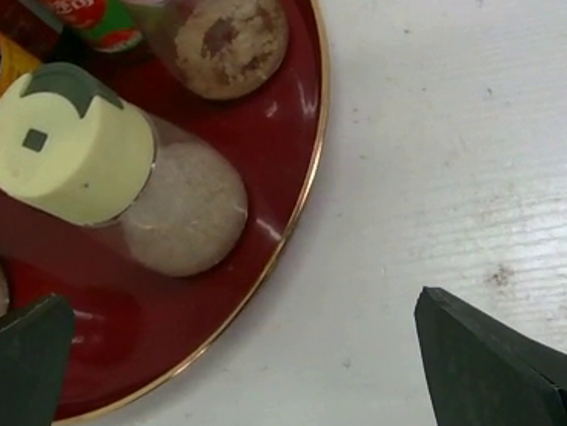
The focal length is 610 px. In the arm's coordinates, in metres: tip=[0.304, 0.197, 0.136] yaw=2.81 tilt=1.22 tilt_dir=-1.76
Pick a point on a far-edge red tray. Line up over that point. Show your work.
Far-edge red tray: at (145, 325)
Spot straight below the gripper: (356, 352)
Offset right in the image ≈ -0.099 m
Offset up in the image ≈ 0.018 m
Image right, in the arm's axes = (cos(yaw), sin(yaw)) = (cos(2.81), sin(2.81)) = (-0.946, 0.326)
Image up, in the arm's axes = (-sin(yaw), cos(yaw)) = (-0.326, -0.946)
Move = offset right · image right + offset up · image up = -0.099 · (-0.946, 0.326) + 0.018 · (-0.326, -0.946) = (0.088, -0.049) m
Goal = tip + move = (0.304, 0.197) + (0.088, -0.049) = (0.392, 0.148) m
Length of the move = √(0.088² + (-0.049)²) = 0.101 m
Lined up before moving (within 0.02 m)? 0.101 ≥ 0.02, so no
